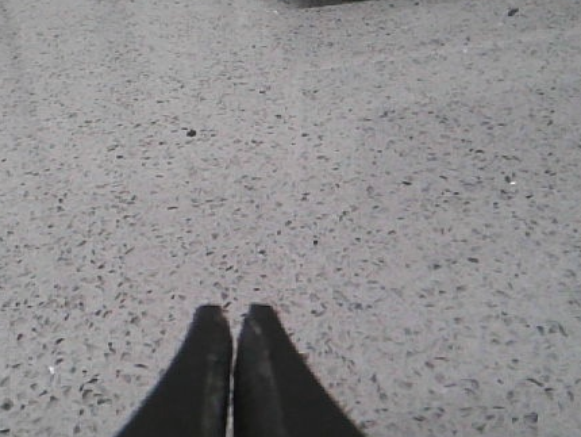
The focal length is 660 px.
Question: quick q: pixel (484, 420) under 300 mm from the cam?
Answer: yes

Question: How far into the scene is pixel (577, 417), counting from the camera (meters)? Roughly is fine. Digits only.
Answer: 0.16

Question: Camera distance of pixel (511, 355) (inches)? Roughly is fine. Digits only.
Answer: 7

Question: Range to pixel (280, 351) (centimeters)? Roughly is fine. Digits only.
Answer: 10

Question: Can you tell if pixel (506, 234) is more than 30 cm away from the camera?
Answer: no

